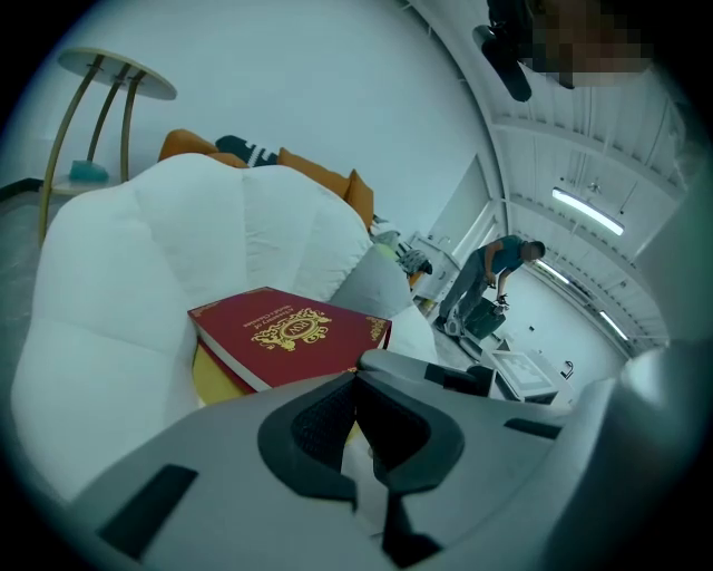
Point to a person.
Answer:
[489, 280]

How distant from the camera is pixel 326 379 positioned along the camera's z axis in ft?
0.307

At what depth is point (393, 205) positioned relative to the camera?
5.407 ft

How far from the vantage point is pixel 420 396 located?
0.071m

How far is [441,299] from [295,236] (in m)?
2.610

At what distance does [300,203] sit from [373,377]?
1.519ft

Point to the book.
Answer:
(285, 335)

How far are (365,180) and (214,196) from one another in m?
1.396

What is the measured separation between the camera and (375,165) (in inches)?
51.62

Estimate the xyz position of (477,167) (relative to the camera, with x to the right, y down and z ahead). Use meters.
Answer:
(1.968, -1.946, 2.035)

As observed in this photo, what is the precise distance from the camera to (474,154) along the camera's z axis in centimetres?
173.7

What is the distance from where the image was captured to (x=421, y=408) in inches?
2.46

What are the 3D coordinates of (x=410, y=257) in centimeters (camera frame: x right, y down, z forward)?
(45.2, -25.1, 135.8)

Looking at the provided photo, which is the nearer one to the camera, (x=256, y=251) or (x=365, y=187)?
(x=256, y=251)

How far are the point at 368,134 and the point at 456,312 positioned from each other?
6.724 feet

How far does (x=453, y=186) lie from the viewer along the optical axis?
191.8 cm

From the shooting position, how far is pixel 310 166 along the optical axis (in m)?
0.935

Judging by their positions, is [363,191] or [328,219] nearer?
[328,219]

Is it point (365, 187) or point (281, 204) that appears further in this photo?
point (365, 187)
